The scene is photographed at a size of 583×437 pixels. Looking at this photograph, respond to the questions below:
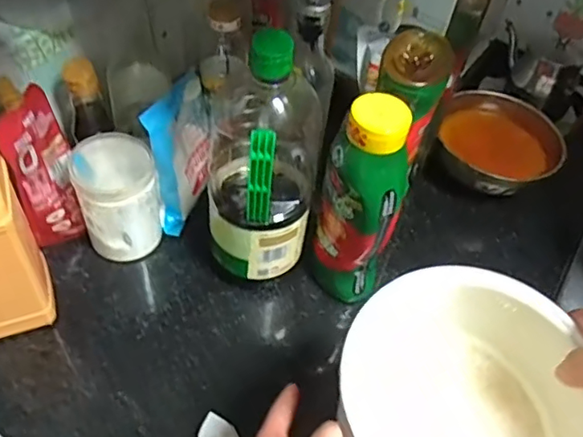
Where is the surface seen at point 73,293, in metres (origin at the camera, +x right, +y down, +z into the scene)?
(-0.237, 0.082, 0.612)

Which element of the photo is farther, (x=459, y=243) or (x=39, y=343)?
(x=459, y=243)

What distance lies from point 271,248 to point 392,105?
0.190 meters

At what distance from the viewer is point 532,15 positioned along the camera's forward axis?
2.911 feet

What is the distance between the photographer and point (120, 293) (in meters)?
0.618

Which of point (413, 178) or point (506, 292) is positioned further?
point (413, 178)

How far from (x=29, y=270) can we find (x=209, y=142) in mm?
256

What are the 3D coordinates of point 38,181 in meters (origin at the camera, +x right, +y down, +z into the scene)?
(-0.264, -0.038, 0.586)

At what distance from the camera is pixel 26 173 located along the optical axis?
0.568 m

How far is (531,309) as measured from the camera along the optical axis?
0.387 m

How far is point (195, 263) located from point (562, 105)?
590 millimetres

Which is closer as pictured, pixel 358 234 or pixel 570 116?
pixel 358 234

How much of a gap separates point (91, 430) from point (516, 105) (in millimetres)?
673

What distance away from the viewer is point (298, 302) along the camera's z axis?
632 millimetres

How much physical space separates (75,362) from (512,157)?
61.2 centimetres

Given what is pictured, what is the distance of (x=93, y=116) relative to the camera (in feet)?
2.026

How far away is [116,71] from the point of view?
1.971ft

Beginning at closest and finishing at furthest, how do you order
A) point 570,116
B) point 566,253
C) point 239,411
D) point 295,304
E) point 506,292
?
1. point 506,292
2. point 239,411
3. point 295,304
4. point 566,253
5. point 570,116

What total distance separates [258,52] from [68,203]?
0.308m

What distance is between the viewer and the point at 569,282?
2.196ft

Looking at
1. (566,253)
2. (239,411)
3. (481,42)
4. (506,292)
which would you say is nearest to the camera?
(506,292)

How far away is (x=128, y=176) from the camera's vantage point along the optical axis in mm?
638

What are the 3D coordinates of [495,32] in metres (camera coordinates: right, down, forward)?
(0.338, -0.309, 0.932)
